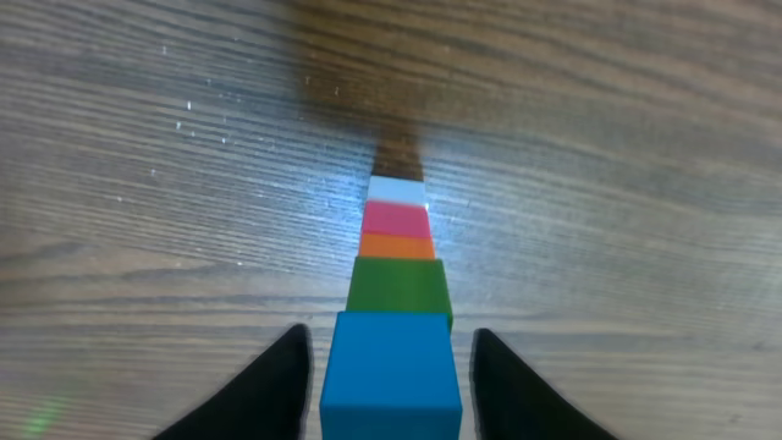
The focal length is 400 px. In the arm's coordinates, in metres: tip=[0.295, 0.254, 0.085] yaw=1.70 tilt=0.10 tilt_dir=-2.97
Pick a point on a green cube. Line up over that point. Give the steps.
Green cube: at (400, 287)
Spot straight below the gripper: (394, 205)
Gap right in the image ≈ 0.002 m
Gap up in the image ≈ 0.011 m (measured parallel to the ground, though from here the point appears below the landing spot)
Image right, in the arm's axes = (cos(yaw), sin(yaw)) = (cos(1.70), sin(1.70)) = (-0.129, 0.992)
Image up, in the arm's axes = (-sin(yaw), cos(yaw)) = (-0.992, -0.129)
Move = gap right * image right + gap up * image up = 0.002 * (-0.129, 0.992) + 0.011 * (-0.992, -0.129) = (-0.011, 0.001) m
Goal = tip + move = (0.295, 0.254) + (-0.011, 0.001) = (0.284, 0.255) m
Length of the move = sqrt((-0.011)^2 + 0.001^2) = 0.011 m
Lined up already (within 0.02 m)? 0.011 < 0.02, so yes
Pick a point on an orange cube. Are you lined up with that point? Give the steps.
Orange cube: at (396, 248)
Spot straight below the gripper: (394, 205)
Gap right in the image ≈ 0.002 m
Gap up in the image ≈ 0.012 m (measured parallel to the ground, though from here the point appears below the landing spot)
Image right, in the arm's axes = (cos(yaw), sin(yaw)) = (cos(1.70), sin(1.70)) = (-0.129, 0.992)
Image up, in the arm's axes = (-sin(yaw), cos(yaw)) = (-0.992, -0.129)
Move = gap right * image right + gap up * image up = 0.002 * (-0.129, 0.992) + 0.012 * (-0.992, -0.129) = (-0.012, 0.000) m
Goal = tip + move = (0.295, 0.254) + (-0.012, 0.000) = (0.283, 0.254) m
Length of the move = sqrt((-0.012)^2 + 0.000^2) = 0.012 m
Lined up (within 0.02 m)? 0.012 < 0.02, so yes
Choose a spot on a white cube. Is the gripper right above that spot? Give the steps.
White cube: at (397, 191)
Spot straight below the gripper: (394, 205)
Gap right in the image ≈ 0.002 m
Gap up in the image ≈ 0.013 m
Image right, in the arm's axes = (cos(yaw), sin(yaw)) = (cos(1.70), sin(1.70)) = (-0.129, 0.992)
Image up, in the arm's axes = (-sin(yaw), cos(yaw)) = (-0.992, -0.129)
Move = gap right * image right + gap up * image up = 0.002 * (-0.129, 0.992) + 0.013 * (-0.992, -0.129) = (-0.013, 0.000) m
Goal = tip + move = (0.295, 0.254) + (-0.013, 0.000) = (0.282, 0.254) m
Length of the move = sqrt((-0.013)^2 + 0.000^2) = 0.013 m
Lined up (within 0.02 m)? 0.013 < 0.02, so yes
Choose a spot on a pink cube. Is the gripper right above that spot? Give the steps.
Pink cube: at (396, 219)
Spot straight below the gripper: (394, 205)
Gap right in the image ≈ 0.001 m
Gap up in the image ≈ 0.012 m (measured parallel to the ground, though from here the point appears below the landing spot)
Image right, in the arm's axes = (cos(yaw), sin(yaw)) = (cos(1.70), sin(1.70)) = (-0.129, 0.992)
Image up, in the arm's axes = (-sin(yaw), cos(yaw)) = (-0.992, -0.129)
Move = gap right * image right + gap up * image up = 0.001 * (-0.129, 0.992) + 0.012 * (-0.992, -0.129) = (-0.012, -0.001) m
Goal = tip + move = (0.295, 0.254) + (-0.012, -0.001) = (0.283, 0.253) m
Length of the move = sqrt((-0.012)^2 + (-0.001)^2) = 0.012 m
Lined up (within 0.02 m)? 0.012 < 0.02, so yes
